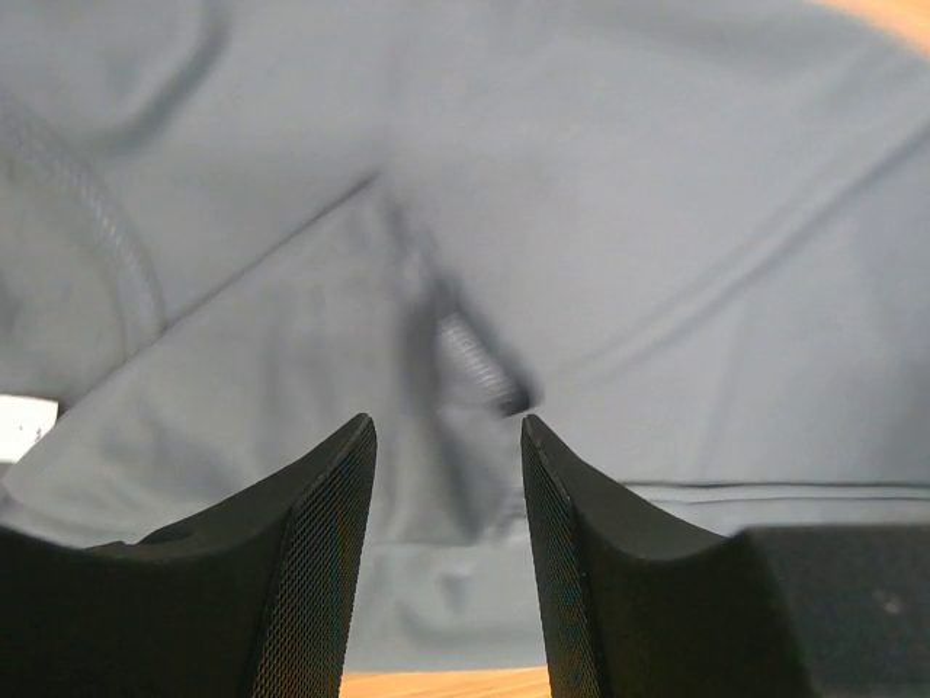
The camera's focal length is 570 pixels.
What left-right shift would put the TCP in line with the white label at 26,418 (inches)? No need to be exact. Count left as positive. +6
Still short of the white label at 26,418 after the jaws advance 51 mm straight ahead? Nope.
